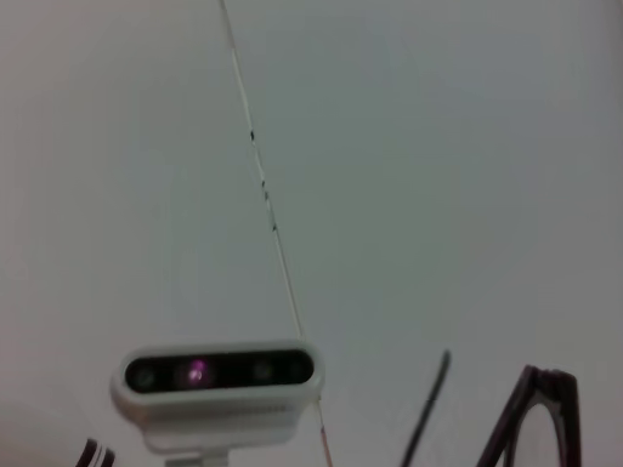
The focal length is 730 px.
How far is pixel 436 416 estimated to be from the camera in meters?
0.73

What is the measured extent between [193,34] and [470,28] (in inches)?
10.36

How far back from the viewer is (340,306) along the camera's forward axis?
0.71 meters

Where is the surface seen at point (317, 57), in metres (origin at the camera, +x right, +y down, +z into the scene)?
(0.006, -0.166, 0.692)

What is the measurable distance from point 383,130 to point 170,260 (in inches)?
9.32

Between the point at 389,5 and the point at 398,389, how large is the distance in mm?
372

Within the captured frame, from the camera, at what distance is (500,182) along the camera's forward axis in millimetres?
724

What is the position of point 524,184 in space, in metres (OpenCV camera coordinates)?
(0.210, -0.048, 0.727)

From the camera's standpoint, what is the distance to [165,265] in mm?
689

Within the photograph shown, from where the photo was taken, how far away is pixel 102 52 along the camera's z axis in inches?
26.32

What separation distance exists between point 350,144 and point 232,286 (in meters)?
0.18

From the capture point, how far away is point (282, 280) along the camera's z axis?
703 millimetres

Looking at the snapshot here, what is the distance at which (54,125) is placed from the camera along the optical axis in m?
0.67

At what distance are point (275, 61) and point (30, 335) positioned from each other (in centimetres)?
33.8

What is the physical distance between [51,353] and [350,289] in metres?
0.28

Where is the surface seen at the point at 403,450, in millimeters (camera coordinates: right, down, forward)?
(91, 215, 732)

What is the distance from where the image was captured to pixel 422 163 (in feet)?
2.34

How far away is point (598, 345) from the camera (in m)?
0.75
